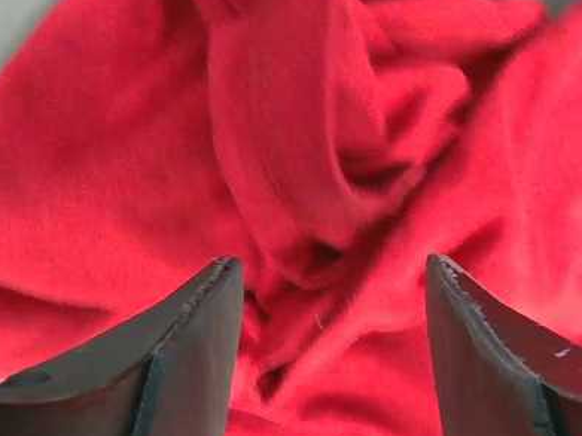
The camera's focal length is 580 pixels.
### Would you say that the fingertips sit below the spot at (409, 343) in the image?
no

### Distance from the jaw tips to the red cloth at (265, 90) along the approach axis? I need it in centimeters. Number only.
4.7

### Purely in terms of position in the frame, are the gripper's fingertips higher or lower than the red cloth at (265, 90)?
lower

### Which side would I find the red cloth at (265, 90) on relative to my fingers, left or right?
left

